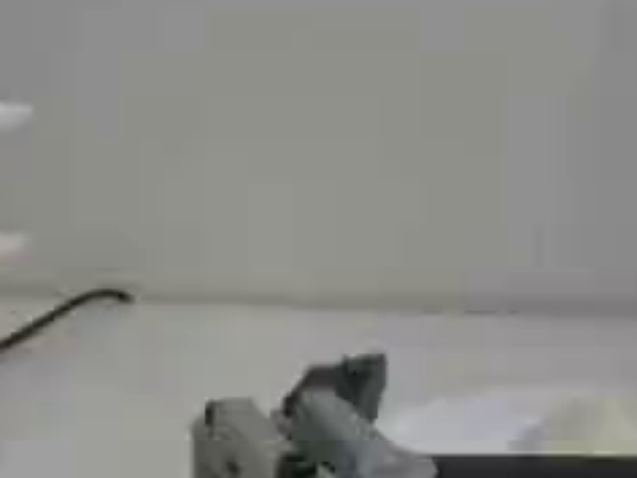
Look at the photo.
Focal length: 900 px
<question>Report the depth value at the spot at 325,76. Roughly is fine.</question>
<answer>672 millimeters</answer>
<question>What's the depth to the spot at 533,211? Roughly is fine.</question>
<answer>670 millimeters</answer>
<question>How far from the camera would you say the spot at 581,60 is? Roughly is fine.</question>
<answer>630 millimeters</answer>
